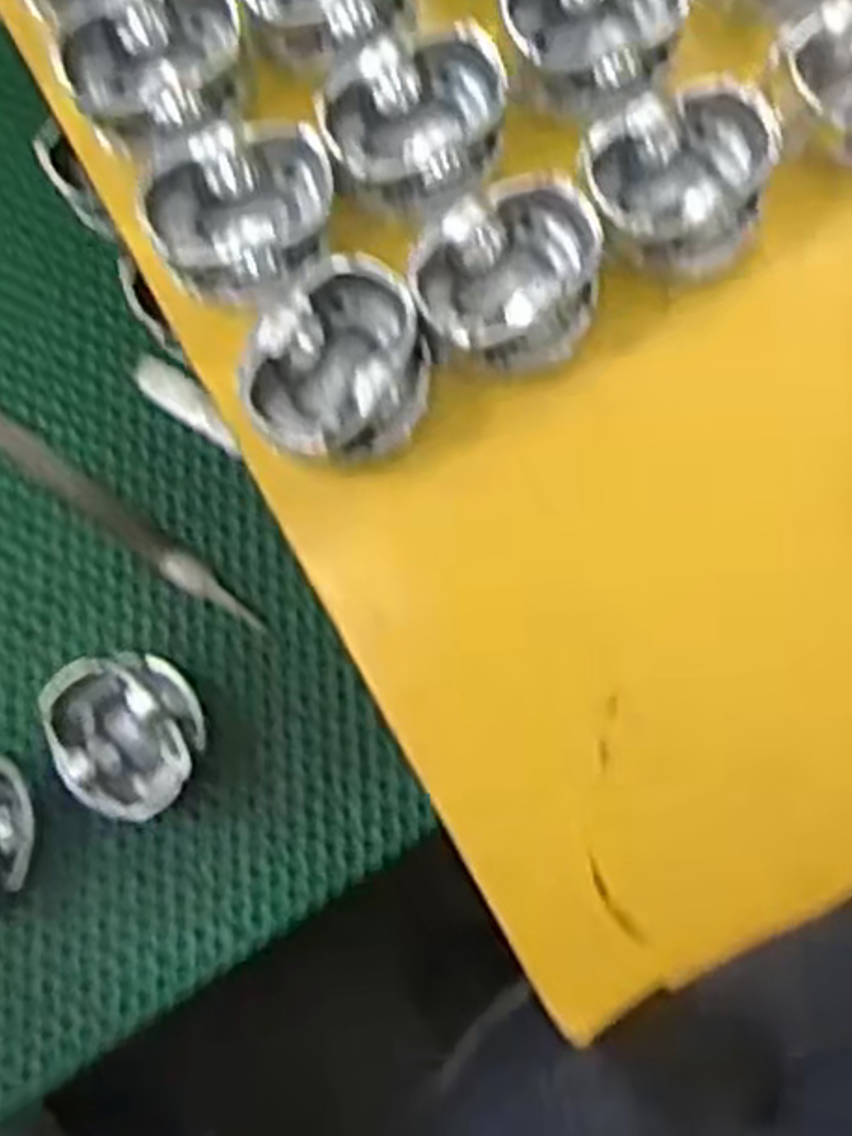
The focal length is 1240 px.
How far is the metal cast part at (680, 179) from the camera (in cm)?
54.3
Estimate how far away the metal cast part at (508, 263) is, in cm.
53.5
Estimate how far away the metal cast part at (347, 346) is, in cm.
52.3
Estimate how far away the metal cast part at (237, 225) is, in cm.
53.4
